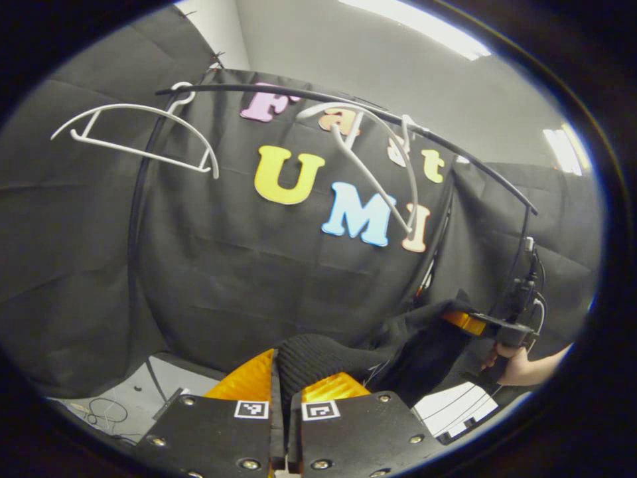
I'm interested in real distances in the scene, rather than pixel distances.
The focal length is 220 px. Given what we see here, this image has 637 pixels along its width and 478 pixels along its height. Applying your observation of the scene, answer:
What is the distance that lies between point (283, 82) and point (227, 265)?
50.99 inches

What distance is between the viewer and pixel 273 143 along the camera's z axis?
40.24 inches

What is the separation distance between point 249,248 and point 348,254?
0.515 meters

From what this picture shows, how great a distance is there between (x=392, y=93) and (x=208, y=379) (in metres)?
3.464

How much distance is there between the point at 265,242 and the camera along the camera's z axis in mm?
1022

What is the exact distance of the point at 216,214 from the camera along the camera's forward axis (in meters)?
0.958

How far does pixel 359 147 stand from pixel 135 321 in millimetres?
1788

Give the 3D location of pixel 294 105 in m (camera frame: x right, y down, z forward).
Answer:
(-0.104, -0.884, 1.003)

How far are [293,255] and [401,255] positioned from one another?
2.179 feet

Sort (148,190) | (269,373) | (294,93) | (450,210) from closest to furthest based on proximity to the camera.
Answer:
(269,373) < (294,93) < (148,190) < (450,210)

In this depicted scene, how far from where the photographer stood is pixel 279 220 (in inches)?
40.71

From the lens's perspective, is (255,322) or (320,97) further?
(255,322)

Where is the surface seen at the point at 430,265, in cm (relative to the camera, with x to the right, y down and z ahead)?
(77.3, 20.2, 129.5)

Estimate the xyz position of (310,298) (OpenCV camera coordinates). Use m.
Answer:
(-0.034, 0.365, 1.103)

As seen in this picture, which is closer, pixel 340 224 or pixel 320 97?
pixel 320 97

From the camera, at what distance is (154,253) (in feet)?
2.873

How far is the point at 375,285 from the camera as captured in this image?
119.3cm

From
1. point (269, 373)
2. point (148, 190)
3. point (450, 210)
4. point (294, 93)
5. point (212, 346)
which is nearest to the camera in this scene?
point (269, 373)

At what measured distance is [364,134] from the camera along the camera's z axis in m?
1.119

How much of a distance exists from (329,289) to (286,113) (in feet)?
3.800

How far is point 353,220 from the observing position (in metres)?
1.130

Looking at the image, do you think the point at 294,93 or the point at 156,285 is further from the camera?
the point at 156,285

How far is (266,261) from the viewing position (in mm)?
1028
